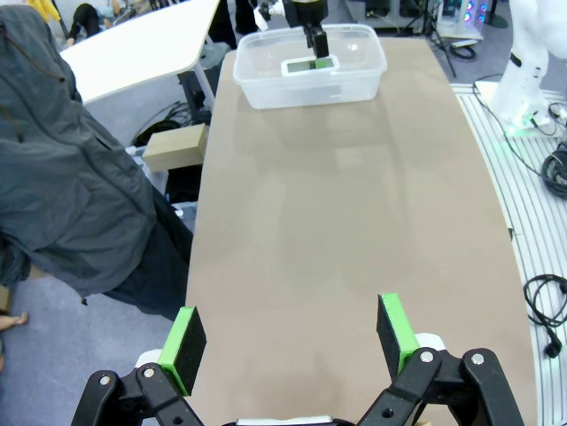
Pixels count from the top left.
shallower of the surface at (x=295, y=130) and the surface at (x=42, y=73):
surface at (x=42, y=73)
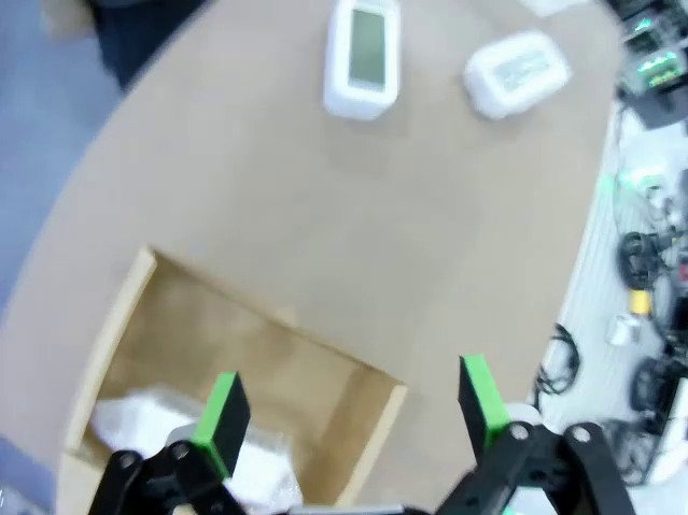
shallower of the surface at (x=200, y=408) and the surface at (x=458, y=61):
surface at (x=200, y=408)
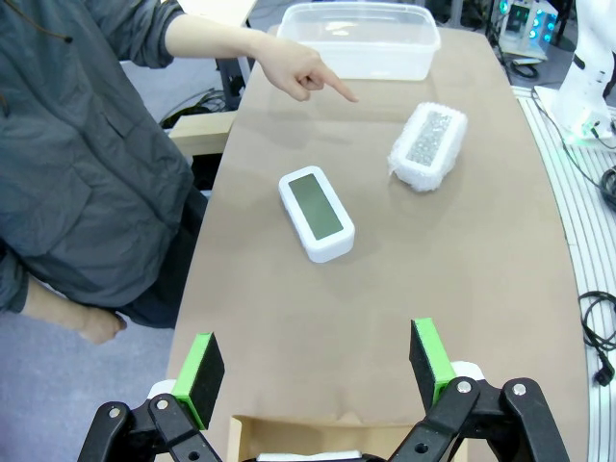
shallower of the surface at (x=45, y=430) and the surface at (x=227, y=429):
surface at (x=227, y=429)
